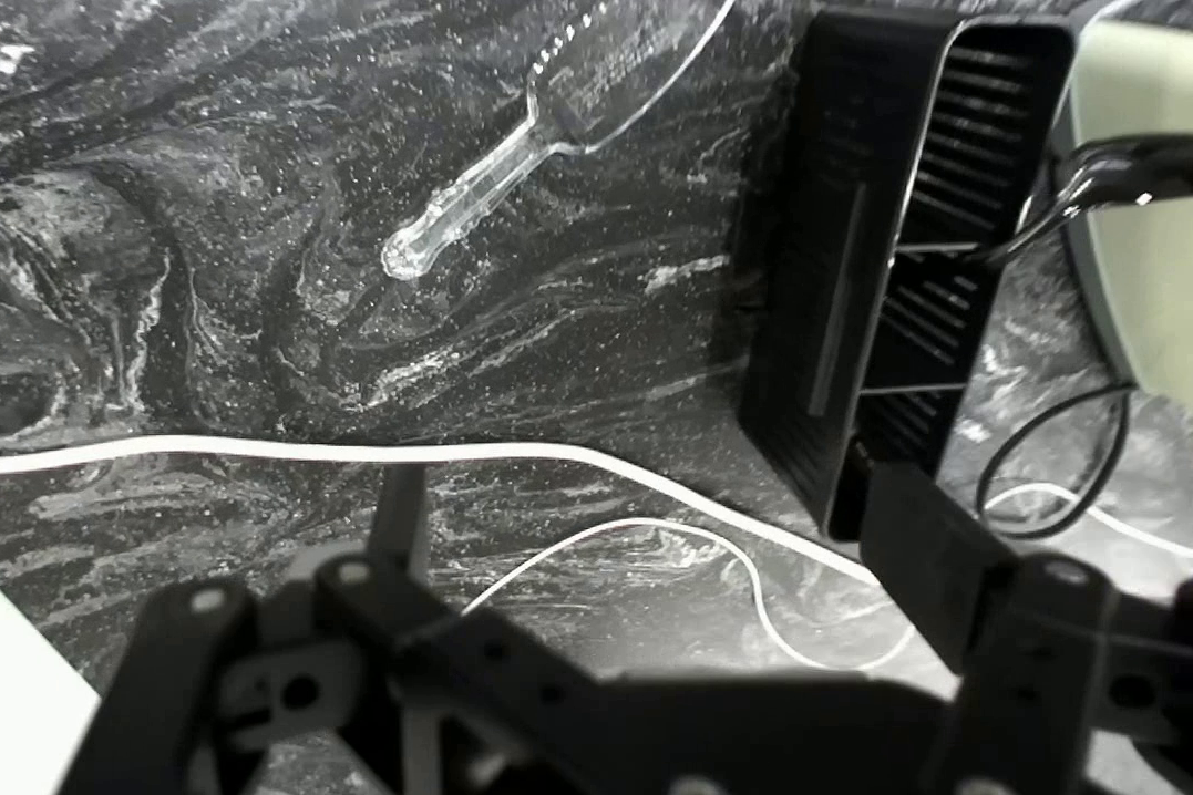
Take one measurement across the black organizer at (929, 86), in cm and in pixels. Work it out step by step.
Actual span ≈ 11.3 cm
Opposite edges: (775, 227), (993, 295)
Span in pixels = √((993 − 775)² + (295 − 227)²) = 228 px
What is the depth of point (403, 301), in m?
0.459
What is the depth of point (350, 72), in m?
0.400
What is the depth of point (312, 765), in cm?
65.3
